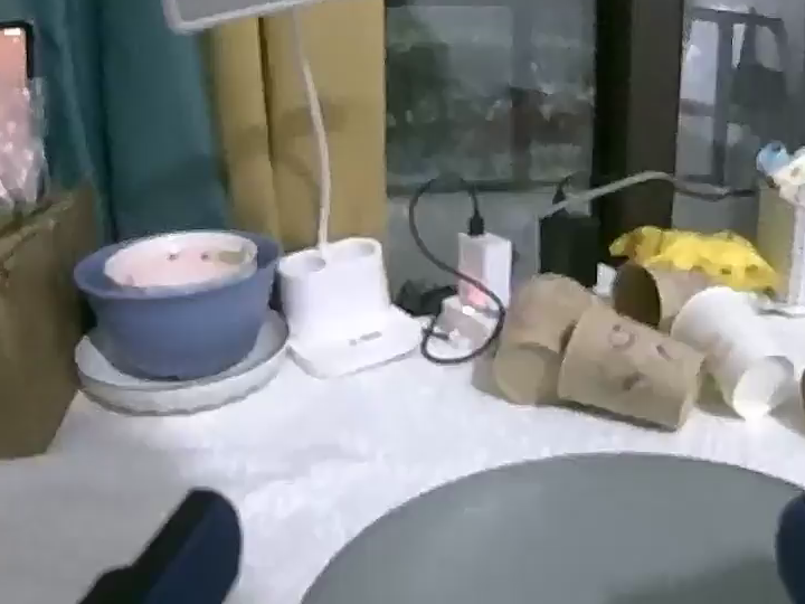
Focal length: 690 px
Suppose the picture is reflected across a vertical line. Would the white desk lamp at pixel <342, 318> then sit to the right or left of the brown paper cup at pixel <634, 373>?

Right.

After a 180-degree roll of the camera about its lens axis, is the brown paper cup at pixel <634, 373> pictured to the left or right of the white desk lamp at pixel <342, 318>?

Left.

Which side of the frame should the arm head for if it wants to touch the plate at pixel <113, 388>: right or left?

Left.

